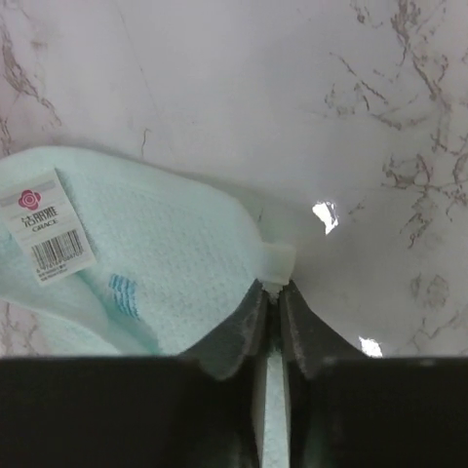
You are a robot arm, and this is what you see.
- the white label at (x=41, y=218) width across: 2.9 cm.
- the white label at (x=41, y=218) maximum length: 4.8 cm.
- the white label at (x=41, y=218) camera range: 17.9 cm.
